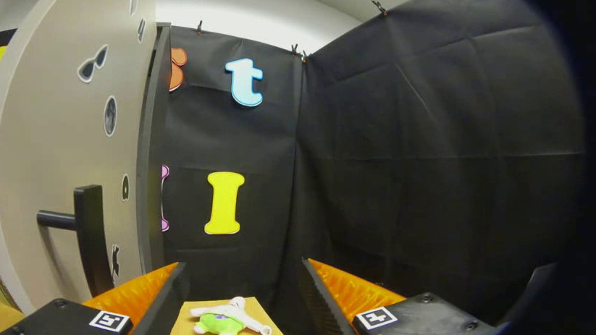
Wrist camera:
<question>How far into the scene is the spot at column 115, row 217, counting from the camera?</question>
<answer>195 mm</answer>
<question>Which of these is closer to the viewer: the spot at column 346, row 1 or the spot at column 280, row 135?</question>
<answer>the spot at column 280, row 135</answer>
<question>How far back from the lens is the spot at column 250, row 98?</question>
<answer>983 mm</answer>
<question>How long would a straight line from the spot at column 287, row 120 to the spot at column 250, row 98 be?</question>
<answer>219 mm</answer>
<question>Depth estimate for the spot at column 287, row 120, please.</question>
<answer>1106 mm</answer>
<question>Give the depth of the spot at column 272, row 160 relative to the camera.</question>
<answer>1061 mm</answer>
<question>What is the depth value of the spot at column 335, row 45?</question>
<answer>918 mm</answer>
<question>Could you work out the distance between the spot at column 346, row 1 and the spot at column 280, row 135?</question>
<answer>1501 mm</answer>
